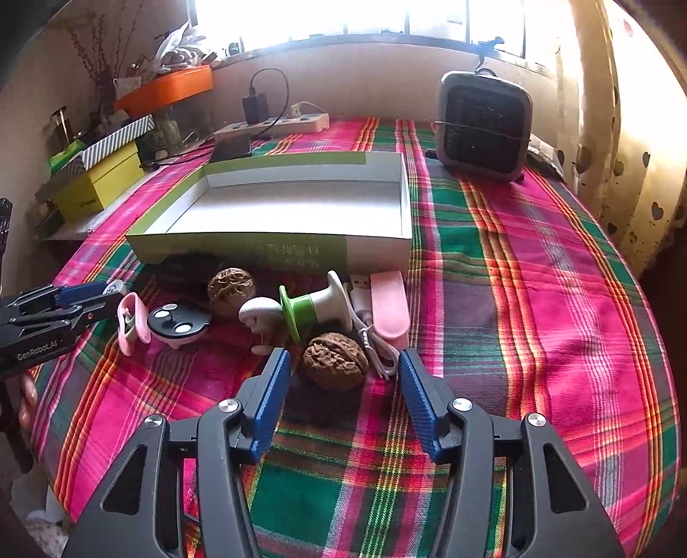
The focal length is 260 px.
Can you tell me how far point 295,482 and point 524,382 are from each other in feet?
0.41

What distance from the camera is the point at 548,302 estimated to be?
0.484 feet

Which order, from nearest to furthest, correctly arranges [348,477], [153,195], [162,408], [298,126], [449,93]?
[348,477] < [162,408] < [449,93] < [153,195] < [298,126]

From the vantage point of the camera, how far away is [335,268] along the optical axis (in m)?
0.17

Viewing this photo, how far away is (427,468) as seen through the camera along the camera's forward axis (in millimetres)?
93

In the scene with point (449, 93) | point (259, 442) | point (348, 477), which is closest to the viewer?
point (259, 442)

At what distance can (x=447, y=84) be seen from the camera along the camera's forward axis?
0.712ft

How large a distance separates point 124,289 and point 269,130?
0.41m

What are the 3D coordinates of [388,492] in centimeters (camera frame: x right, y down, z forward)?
(2.0, 8.8, 8.8)

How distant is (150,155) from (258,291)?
0.64m

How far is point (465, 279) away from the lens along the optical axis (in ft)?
0.55

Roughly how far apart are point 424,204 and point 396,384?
176 mm

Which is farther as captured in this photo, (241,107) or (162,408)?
(241,107)

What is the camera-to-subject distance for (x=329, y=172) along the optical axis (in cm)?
26.4

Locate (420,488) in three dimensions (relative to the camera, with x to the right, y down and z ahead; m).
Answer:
(0.034, 0.087, 0.087)

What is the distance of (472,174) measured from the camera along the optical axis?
280 mm

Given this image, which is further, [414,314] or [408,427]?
[414,314]

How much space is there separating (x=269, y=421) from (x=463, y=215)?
0.23 metres

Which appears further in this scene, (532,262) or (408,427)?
(532,262)

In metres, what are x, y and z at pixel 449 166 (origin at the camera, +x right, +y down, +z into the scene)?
(0.139, -0.158, 0.297)

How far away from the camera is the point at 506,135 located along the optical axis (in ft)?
0.72

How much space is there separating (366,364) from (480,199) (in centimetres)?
22.3

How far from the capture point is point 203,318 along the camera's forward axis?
144mm
